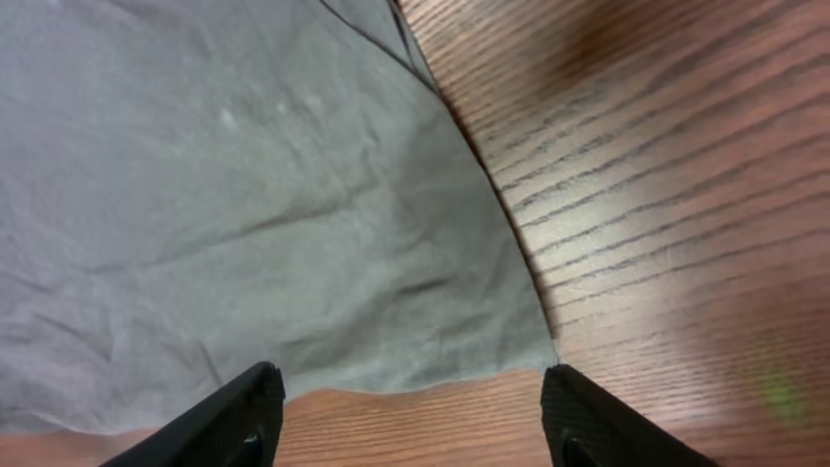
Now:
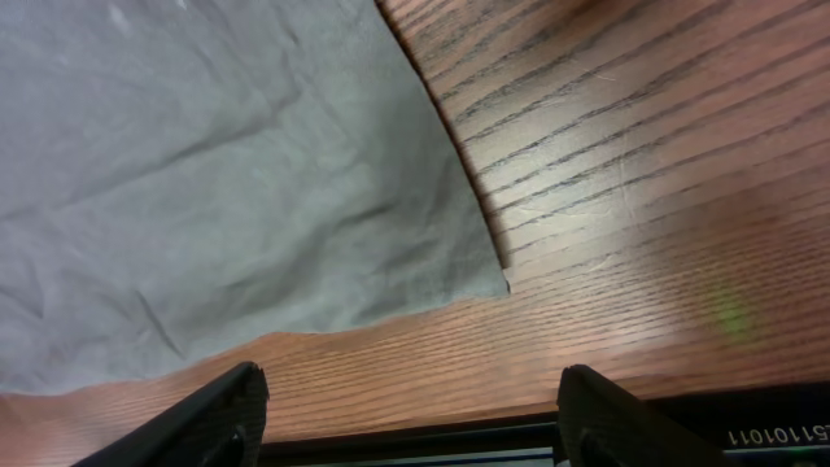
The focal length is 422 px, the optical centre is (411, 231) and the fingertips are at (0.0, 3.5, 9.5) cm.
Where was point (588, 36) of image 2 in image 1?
[638, 145]
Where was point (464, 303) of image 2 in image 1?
[511, 371]
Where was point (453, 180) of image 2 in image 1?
[510, 260]
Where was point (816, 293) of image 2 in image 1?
out of view
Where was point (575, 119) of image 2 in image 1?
[624, 213]
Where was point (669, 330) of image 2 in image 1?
[717, 409]
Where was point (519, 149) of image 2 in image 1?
[571, 236]
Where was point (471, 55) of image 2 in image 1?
[531, 155]
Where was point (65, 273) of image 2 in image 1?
[136, 322]
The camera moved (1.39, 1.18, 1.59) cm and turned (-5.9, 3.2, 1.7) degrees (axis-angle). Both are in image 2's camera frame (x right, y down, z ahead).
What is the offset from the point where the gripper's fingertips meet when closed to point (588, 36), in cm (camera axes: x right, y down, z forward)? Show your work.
Same point in image 1: (638, 145)
Lens distortion: small
With the camera's turn undone = (638, 145) rotated by (5.9, -3.2, -1.7) degrees = (611, 95)
Disparity in y = 95 - 36 = 59 px
Pixels from centre = 95 - 231 = -136 px
Depth = (focal length * move down - pixels from centre * move ahead) / disparity = (422 * 1.18 - (-136) * 1.59) / 59 = (497.96 - (-216.24)) / 59 = 714.2 / 59 = 12.1 cm
Right of the camera = (x - centre x) * depth / focal length = (588 - 411) * 12.1 / 422 = 5.1 cm
Down from the camera = (y - centre y) * depth / focal length = (36 - 231) * 12.1 / 422 = -5.6 cm
From the fingertips = (right, down, depth) - fingertips = (5.1, -5.6, 12.1) - (0.0, 3.5, 9.5) = (5.1, -9.1, 2.6) cm
Between the fingers? no
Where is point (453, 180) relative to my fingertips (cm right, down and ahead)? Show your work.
Same point in image 1: (510, 260)
Lens distortion: small
With the camera's turn undone = (510, 260) rotated by (5.9, -3.2, -1.7) degrees = (485, 214)
Disparity in y = 214 - 180 = 34 px
Pixels from centre = 214 - 231 = -17 px
Depth = (focal length * move down - pixels from centre * move ahead) / disparity = (422 * 1.18 - (-17) * 1.59) / 34 = (497.96 - (-27.03)) / 34 = 524.99 / 34 = 15.4 cm
Right of the camera = (x - centre x) * depth / focal length = (453 - 411) * 15.4 / 422 = 1.5 cm
Down from the camera = (y - centre y) * depth / focal length = (180 - 231) * 15.4 / 422 = -1.9 cm
From the fingertips = (right, down, depth) - fingertips = (1.5, -1.9, 15.4) - (0.0, 3.5, 9.5) = (1.5, -5.4, 5.9) cm
Between the fingers? no
